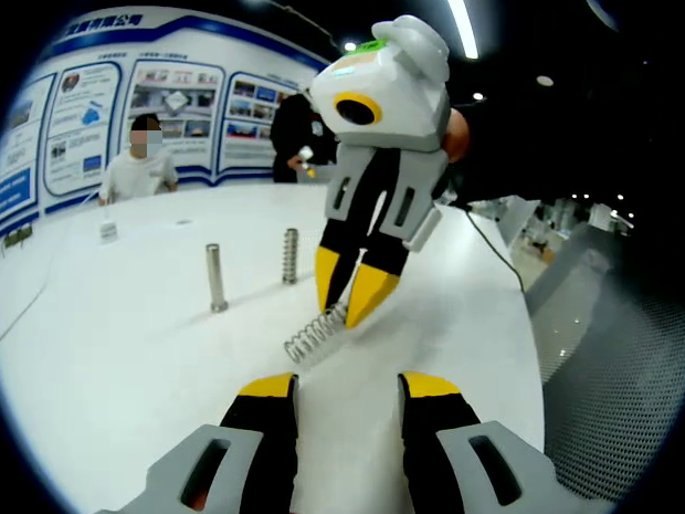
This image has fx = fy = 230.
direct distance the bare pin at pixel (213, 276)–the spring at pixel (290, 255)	3.3 in
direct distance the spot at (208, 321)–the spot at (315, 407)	4.4 in
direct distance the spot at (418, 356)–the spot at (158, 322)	8.5 in
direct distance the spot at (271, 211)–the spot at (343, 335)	18.1 in
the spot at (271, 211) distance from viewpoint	22.1 in
